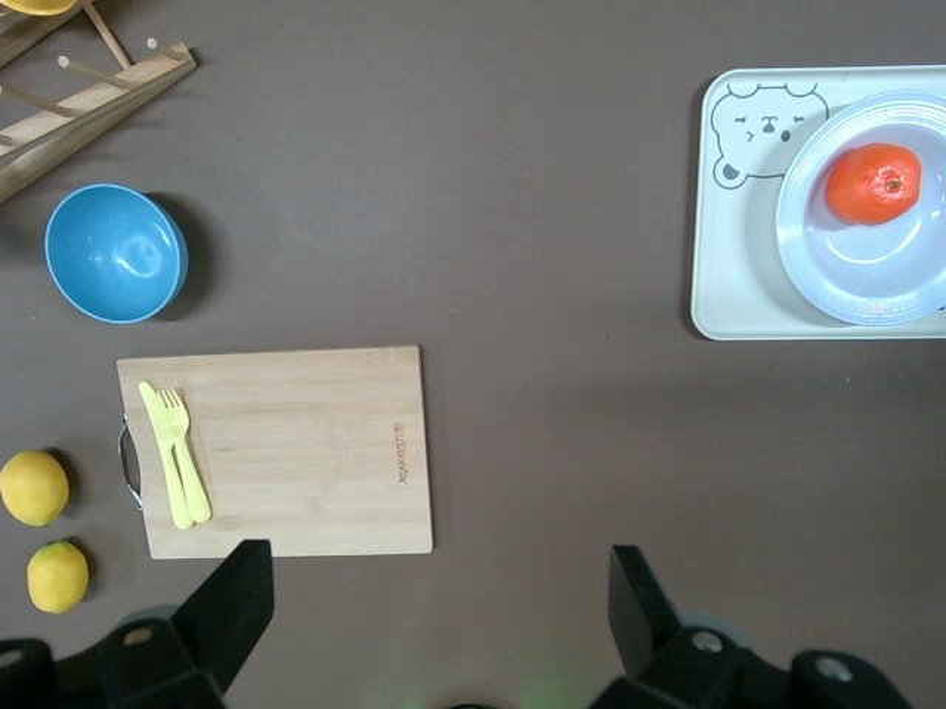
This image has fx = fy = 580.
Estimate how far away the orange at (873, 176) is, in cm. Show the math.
Actual span: about 7.2 cm
Edge pixels: (870, 223), (876, 144)
Apparent span = sqrt((876 - 870)^2 + (223 - 144)^2) = 79 px
Distance from the camera = focal length * actual span / apparent span = 580 * 7.2 / 79 = 52.9 cm
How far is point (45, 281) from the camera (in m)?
0.617
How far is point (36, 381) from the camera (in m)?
0.639
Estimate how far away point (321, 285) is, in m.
0.609
